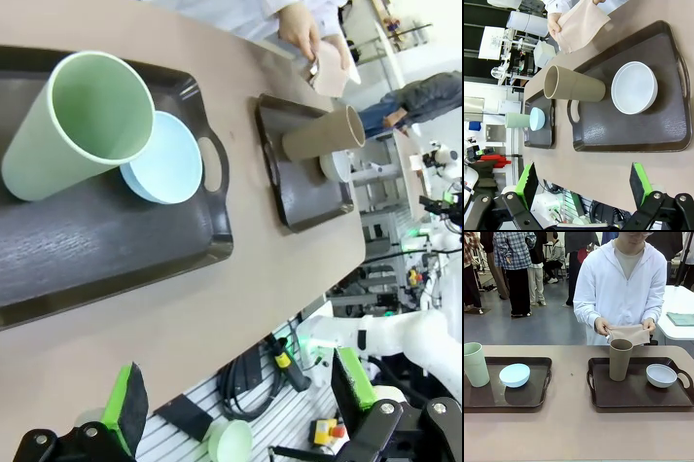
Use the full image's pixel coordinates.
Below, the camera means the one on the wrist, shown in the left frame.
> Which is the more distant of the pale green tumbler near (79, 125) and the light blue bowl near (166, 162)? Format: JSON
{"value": "light blue bowl"}
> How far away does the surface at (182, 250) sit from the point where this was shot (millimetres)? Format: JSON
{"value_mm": 472}
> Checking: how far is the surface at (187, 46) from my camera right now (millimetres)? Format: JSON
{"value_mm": 548}
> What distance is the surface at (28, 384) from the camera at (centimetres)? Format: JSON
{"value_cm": 28.7}
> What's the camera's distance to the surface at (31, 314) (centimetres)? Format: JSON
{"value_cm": 28.4}
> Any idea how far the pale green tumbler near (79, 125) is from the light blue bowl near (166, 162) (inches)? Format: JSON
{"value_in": 5.0}
